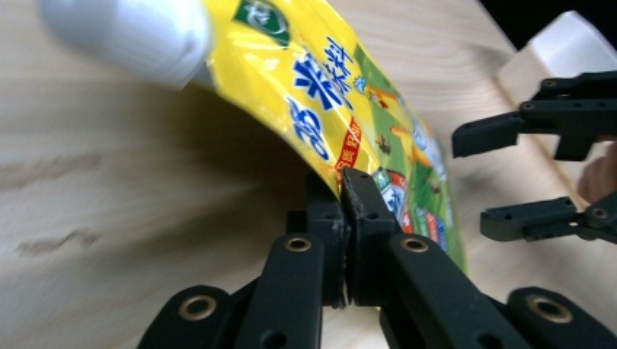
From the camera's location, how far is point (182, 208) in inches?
4.63

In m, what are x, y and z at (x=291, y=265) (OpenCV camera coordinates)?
(-0.003, 0.018, 0.064)

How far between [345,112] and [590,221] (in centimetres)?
13.1

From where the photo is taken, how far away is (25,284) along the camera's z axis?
3.40 inches

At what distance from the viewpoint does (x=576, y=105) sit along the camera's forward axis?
0.178 metres

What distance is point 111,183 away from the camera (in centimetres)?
10.9

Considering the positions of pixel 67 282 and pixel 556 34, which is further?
pixel 556 34

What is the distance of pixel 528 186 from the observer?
0.959 feet

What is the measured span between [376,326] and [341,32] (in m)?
0.141

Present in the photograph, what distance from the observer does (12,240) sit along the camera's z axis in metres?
0.089

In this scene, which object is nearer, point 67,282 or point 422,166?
point 67,282

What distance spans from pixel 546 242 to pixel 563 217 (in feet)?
0.445

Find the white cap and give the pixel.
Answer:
[131,34]

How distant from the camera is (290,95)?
9.3 cm

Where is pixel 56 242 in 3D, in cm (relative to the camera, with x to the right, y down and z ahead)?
(-7.6, 2.0, 9.4)

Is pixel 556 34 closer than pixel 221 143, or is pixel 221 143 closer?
pixel 221 143

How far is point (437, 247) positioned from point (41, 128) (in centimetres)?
12.8

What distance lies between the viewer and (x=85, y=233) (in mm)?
98
